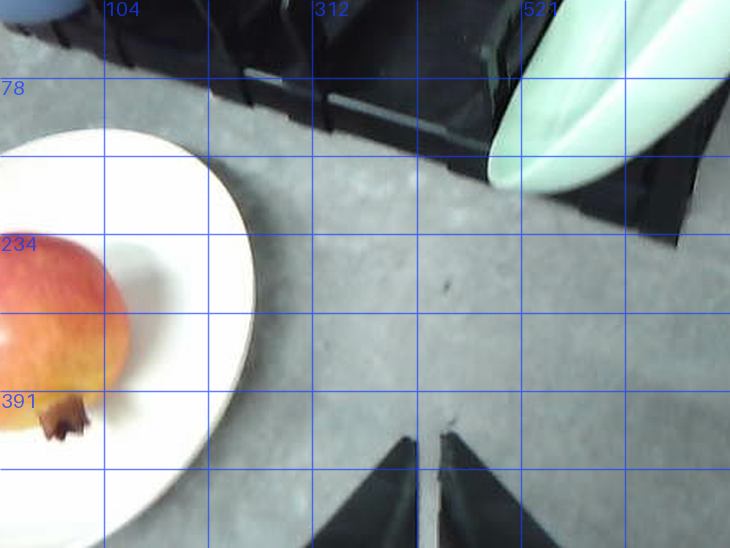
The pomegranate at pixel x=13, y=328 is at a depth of 0.277 metres.
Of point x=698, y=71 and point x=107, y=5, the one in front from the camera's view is point x=698, y=71.
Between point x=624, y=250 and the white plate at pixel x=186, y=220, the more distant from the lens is the white plate at pixel x=186, y=220.
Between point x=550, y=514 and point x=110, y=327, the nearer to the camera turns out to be point x=550, y=514.
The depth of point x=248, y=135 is 0.378 metres.
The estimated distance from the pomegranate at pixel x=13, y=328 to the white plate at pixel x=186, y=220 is 0.098 metres.
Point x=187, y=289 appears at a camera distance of 0.345 metres.
